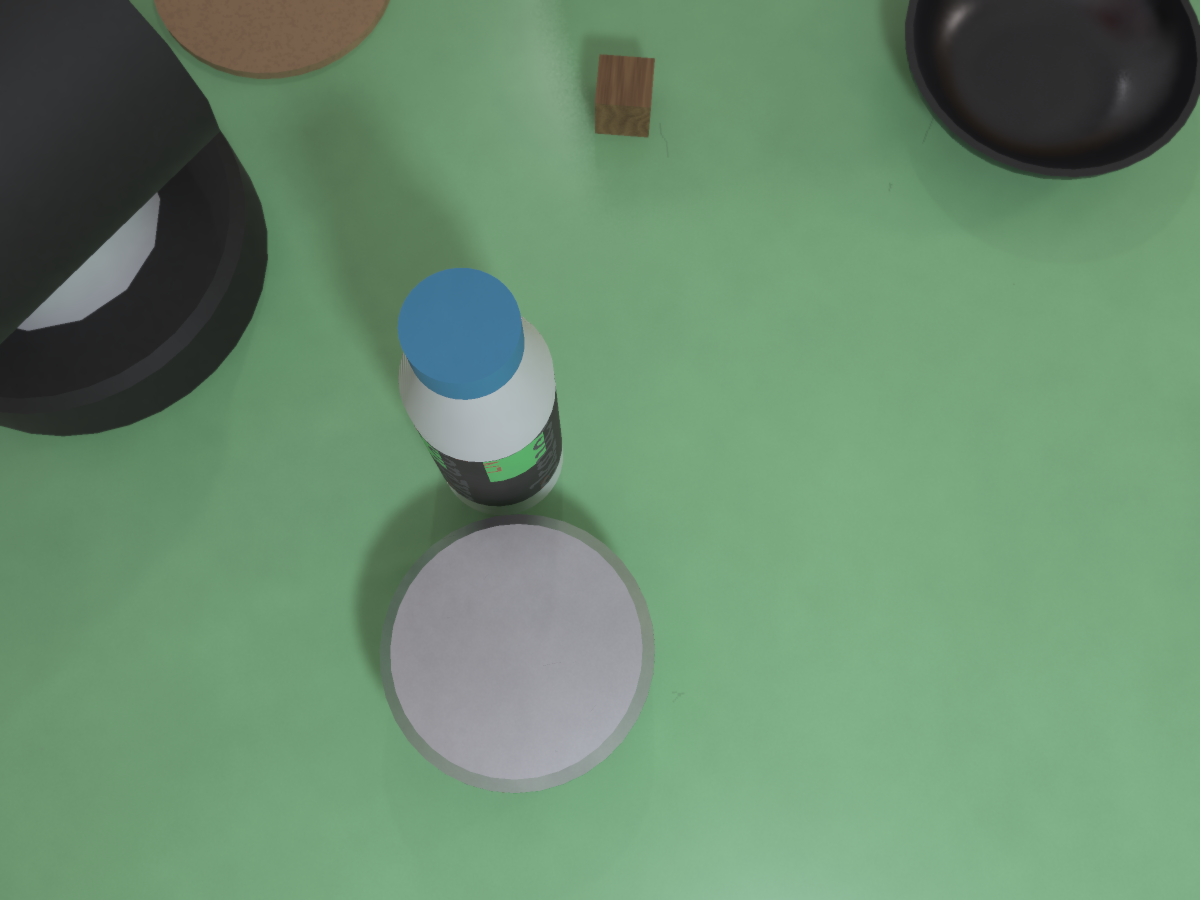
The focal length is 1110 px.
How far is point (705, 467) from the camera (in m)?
0.388
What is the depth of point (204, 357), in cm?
38.1
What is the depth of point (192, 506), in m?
0.384
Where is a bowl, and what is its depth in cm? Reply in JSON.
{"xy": [1056, 79], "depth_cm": 42.4}
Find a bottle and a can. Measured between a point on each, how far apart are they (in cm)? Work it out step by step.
Bottle: at (480, 390), depth ~ 27.2 cm
Can: at (517, 653), depth ~ 33.7 cm
Offset across the image ~ 7.7 cm
Depth offset = 33.7 - 27.2 = 6.5 cm
Distance = sqrt(offset across the image**2 + depth offset**2) = sqrt(7.7**2 + 6.5**2) = 10.1 cm
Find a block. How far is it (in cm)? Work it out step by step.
Location: (624, 95)
Edge pixels: (620, 134), (626, 56)
Size in the image = sqrt((626 - 620)**2 + (134 - 56)**2) = 78 px
True size ~ 2.8 cm
Distance from the camera = focal length * true size / size in the image = 1110 * 2.8 / 78 = 39.8 cm
